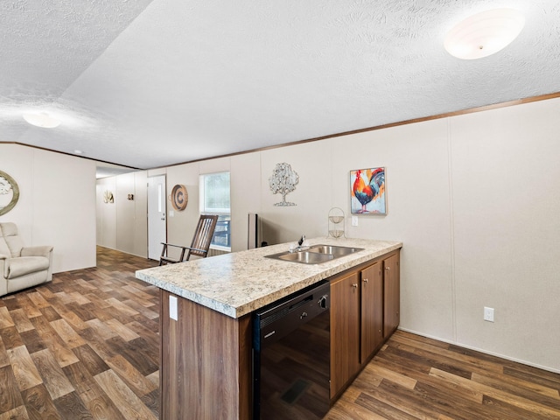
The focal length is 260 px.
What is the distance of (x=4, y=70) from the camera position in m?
2.06

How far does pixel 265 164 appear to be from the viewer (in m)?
3.99

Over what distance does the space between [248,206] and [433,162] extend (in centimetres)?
265

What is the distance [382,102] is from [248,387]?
2.34 meters

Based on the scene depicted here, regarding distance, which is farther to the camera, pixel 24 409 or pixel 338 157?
pixel 338 157

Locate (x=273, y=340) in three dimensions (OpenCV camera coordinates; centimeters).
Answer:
(-3, 56, 113)

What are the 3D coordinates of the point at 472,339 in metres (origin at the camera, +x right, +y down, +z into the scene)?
(1.73, 1.17, 2.37)

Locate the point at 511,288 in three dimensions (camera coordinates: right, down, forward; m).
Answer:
(1.94, 0.66, 2.20)

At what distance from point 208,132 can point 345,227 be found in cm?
209

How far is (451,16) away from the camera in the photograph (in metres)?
1.28

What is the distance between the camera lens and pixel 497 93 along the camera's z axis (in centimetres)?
206

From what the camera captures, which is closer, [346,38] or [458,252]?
[346,38]

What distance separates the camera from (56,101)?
8.71ft

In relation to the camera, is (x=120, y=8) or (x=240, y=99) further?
(x=240, y=99)

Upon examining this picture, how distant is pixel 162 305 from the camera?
137cm

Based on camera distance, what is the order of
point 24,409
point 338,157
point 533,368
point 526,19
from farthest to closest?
point 338,157, point 533,368, point 24,409, point 526,19

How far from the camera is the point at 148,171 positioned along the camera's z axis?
20.6ft

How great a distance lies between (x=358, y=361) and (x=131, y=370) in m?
1.72

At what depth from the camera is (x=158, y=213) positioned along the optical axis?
590 centimetres

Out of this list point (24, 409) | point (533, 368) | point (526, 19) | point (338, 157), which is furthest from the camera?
point (338, 157)

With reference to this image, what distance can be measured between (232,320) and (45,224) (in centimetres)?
564

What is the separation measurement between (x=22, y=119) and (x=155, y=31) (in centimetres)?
312

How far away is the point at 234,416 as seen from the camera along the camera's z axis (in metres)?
1.05
